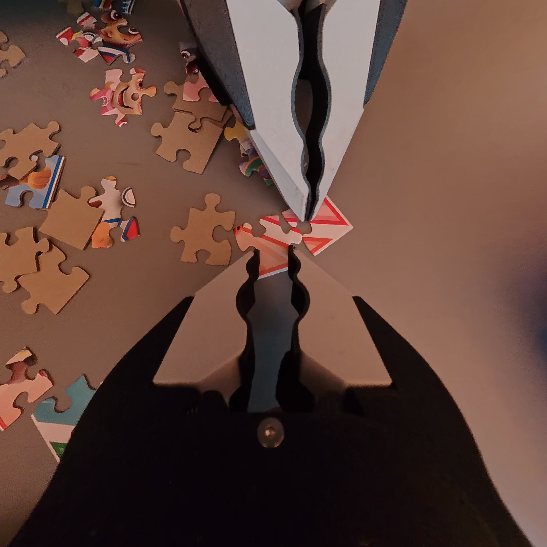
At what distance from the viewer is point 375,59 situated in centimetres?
10.3

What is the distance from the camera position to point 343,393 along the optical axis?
0.062 metres

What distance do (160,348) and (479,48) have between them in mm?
293

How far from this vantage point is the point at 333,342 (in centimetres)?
7.4

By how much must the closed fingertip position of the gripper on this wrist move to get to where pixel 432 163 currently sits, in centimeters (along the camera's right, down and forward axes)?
(11.2, -6.3, 1.0)

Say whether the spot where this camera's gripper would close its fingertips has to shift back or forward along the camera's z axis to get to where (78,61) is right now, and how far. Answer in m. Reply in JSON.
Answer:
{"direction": "forward", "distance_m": 0.033}

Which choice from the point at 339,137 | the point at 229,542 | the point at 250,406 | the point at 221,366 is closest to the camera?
the point at 229,542

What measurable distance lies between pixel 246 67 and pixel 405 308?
0.152 metres

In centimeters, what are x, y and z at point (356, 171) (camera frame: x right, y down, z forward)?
(5.9, -7.2, 16.3)

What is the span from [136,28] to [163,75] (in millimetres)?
54

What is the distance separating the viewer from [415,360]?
7.0 cm

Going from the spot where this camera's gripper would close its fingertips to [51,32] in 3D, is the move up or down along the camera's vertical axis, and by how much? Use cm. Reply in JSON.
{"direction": "up", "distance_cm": 18.6}

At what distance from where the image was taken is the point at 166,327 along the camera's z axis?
0.260ft

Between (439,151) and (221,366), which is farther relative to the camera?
(439,151)

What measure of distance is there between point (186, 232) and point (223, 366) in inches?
4.63

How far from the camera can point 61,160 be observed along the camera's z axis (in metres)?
0.172

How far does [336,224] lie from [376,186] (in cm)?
4.0

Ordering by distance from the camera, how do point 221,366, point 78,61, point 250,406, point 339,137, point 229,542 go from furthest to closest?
point 78,61
point 250,406
point 339,137
point 221,366
point 229,542

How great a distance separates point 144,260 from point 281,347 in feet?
0.361

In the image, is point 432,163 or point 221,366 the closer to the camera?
point 221,366

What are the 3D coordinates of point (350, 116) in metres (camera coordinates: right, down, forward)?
(0.038, -0.078, 0.114)

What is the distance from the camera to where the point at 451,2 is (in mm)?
182

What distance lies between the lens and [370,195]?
0.526 ft

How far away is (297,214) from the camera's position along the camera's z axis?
0.147m

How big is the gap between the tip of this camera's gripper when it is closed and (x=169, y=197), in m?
0.087

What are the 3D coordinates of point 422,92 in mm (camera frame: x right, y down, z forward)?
(111, -135, 171)

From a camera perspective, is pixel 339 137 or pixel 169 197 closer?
pixel 339 137
